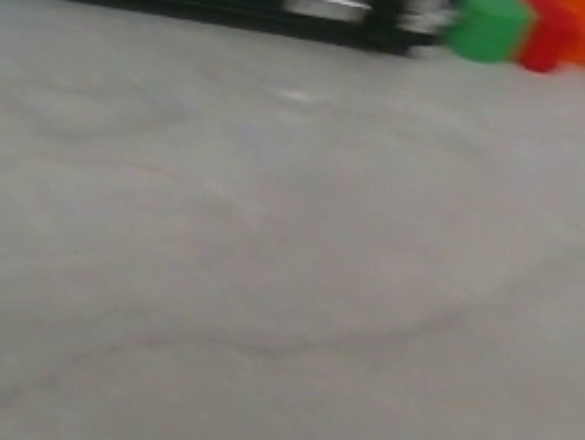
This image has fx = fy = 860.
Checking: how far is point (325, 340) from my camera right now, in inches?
around 13.6 inches

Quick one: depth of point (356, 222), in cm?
around 38.3 centimetres

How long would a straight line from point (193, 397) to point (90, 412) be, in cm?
around 3.8 centimetres

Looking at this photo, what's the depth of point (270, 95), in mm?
around 417 millimetres

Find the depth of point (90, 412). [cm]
around 30.8 centimetres

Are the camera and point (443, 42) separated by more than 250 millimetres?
yes

